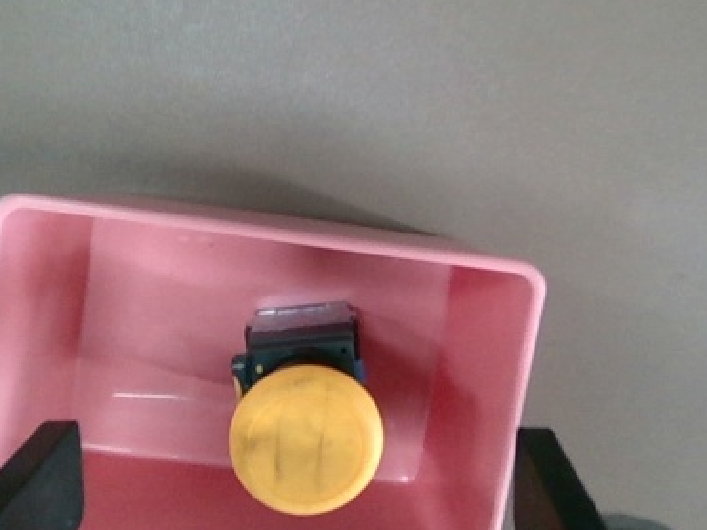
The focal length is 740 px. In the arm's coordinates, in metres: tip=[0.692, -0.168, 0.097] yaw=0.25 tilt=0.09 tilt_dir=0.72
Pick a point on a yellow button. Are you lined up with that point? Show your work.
Yellow button: pixel (307, 422)
Spot straight below the gripper: (302, 412)
Error right in the picture ≈ 0.001 m
Error up in the picture ≈ -0.002 m
Picture right, in the arm's axes = (cos(yaw), sin(yaw)) = (cos(0.25), sin(0.25)) = (0.969, 0.247)
Picture up, in the arm's axes = (-sin(yaw), cos(yaw)) = (-0.247, 0.969)
Move = error right · picture right + error up · picture up = 0.001 · (0.969, 0.247) + (-0.002) · (-0.247, 0.969) = (0.001, -0.002) m
New position = tip + move = (0.692, -0.168) + (0.001, -0.002) = (0.693, -0.170) m
Distance to move = √(0.001² + (-0.002)²) = 0.002 m
Lined up (within 0.02 m)? 0.002 < 0.02, so yes
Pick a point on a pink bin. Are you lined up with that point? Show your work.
Pink bin: pixel (117, 305)
Spot straight below the gripper: (302, 412)
Error right in the picture ≈ -0.062 m
Error up in the picture ≈ 0.009 m
Picture right, in the arm's axes = (cos(yaw), sin(yaw)) = (cos(0.25), sin(0.25)) = (0.969, 0.247)
Picture up, in the arm's axes = (-sin(yaw), cos(yaw)) = (-0.247, 0.969)
Move = error right · picture right + error up · picture up = -0.062 · (0.969, 0.247) + 0.009 · (-0.247, 0.969) = (-0.062, -0.007) m
New position = tip + move = (0.692, -0.168) + (-0.062, -0.007) = (0.630, -0.175) m
Distance to move = √((-0.062)² + (-0.007)²) = 0.062 m
Lined up (within 0.02 m)? 0.062 ≥ 0.02, so no
